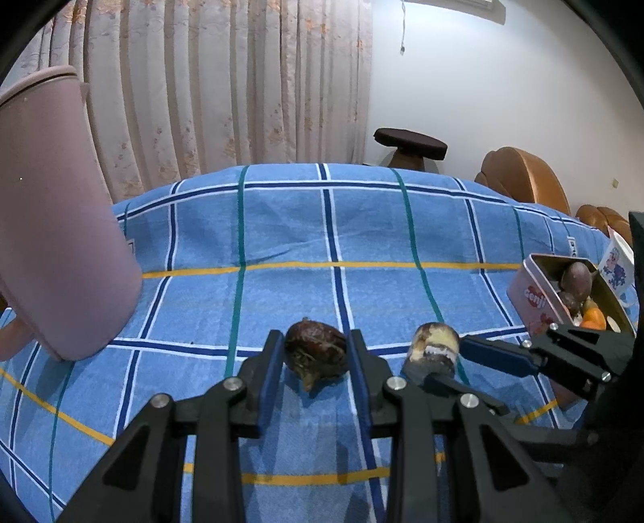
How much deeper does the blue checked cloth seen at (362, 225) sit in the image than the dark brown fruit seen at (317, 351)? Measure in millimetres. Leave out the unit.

99

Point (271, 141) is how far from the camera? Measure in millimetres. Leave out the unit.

1048

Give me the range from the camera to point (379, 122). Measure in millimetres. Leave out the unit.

1967

